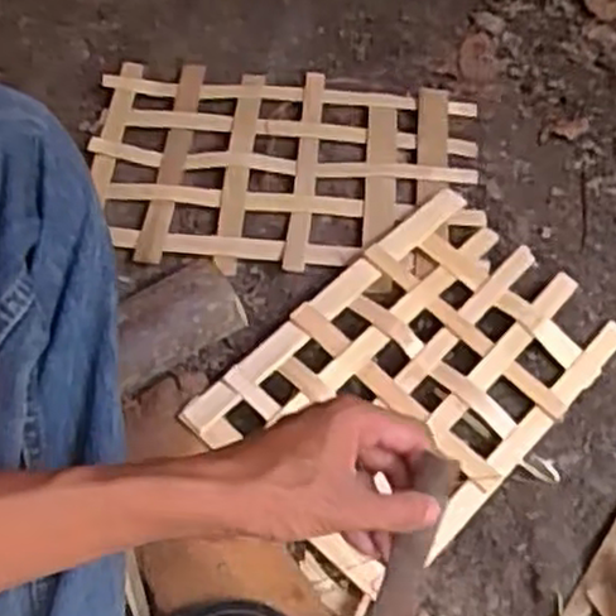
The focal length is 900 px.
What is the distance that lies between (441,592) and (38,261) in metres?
0.446

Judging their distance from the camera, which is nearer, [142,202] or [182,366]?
[182,366]

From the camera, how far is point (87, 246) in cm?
48.3

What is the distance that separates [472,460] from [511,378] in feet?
0.298

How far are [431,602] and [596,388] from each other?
0.244 m

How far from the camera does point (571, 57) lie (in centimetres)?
107.9

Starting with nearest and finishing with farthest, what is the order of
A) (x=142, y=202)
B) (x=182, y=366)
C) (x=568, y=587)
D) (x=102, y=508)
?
(x=102, y=508) < (x=568, y=587) < (x=182, y=366) < (x=142, y=202)

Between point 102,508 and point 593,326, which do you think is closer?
point 102,508

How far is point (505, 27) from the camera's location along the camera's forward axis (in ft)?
3.667

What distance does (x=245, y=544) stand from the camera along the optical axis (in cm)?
68.4

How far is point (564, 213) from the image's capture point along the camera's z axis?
919 millimetres

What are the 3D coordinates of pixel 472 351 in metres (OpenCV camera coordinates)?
(0.146, 0.040, 0.799)

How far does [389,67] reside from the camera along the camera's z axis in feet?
3.398

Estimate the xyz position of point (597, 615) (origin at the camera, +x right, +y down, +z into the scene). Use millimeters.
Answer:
(227, 241, 683)

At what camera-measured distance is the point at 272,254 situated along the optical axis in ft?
2.850

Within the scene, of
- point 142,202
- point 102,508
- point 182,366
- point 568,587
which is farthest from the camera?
point 142,202

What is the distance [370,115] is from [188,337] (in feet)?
1.118

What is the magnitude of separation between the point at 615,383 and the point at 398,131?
1.144 ft

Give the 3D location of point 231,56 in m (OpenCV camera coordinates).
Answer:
(-0.082, -0.269, 1.017)

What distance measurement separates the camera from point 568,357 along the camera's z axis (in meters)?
0.813

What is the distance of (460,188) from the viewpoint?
916mm

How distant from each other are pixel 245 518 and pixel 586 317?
512 mm
